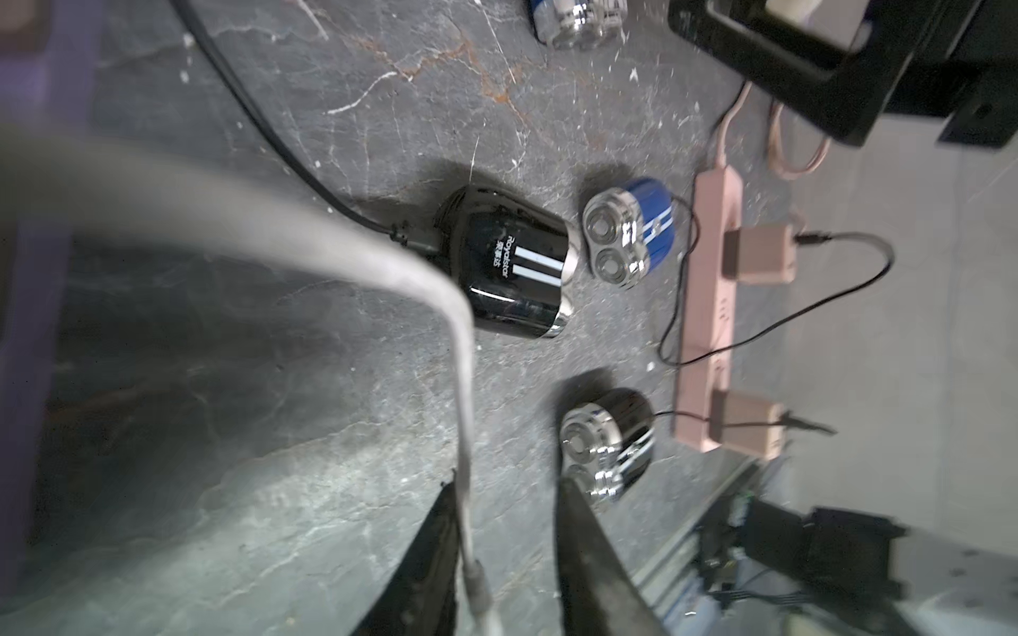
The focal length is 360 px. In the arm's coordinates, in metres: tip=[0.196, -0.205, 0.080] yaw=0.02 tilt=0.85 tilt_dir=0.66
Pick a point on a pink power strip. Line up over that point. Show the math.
Pink power strip: pixel (711, 308)
Spot straight below the gripper: (396, 437)
Offset right in the image: about 0.265 m
Offset up in the image: about 0.046 m
Image right, in the arm's axes = (cos(yaw), sin(yaw)) = (cos(0.02), sin(0.02)) = (1.000, 0.020)
Image up, in the arm's axes = (-sin(yaw), cos(yaw)) = (-0.020, 1.000)
Move = offset right * image right + offset up * image up = 0.265 * (1.000, 0.020) + 0.046 * (-0.020, 1.000) = (0.264, 0.051) m
Target = tip + move = (0.196, -0.205) + (0.264, 0.051) = (0.460, -0.154) m
Length of the move = sqrt(0.264^2 + 0.051^2) = 0.269 m
Lined up to begin with (within 0.02 m)? 0.269 >= 0.02, so no
